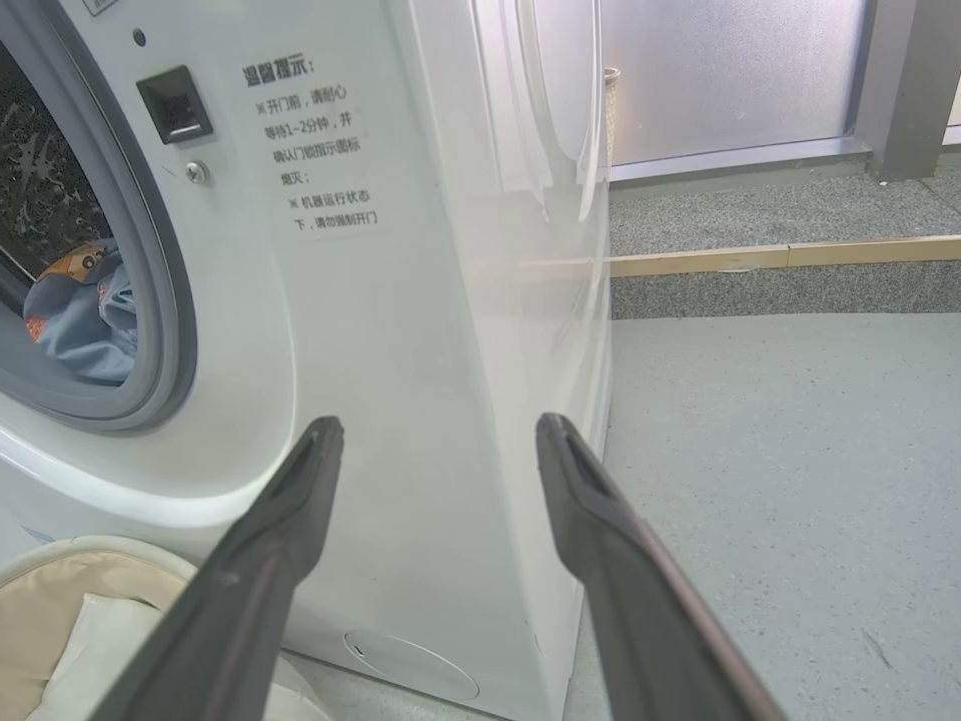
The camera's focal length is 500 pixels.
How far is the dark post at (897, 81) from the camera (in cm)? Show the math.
Physical size ≈ 12.9 cm
Edge pixels: (862, 72), (954, 96)
Size in the image = √((954 - 862)² + (96 - 72)²) = 95 px
Depth = focal length × physical size / size in the image = 500 × 12.9 / 95 = 67.9 cm
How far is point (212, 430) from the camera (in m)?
0.28
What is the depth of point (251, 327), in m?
0.21
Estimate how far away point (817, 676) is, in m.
0.37
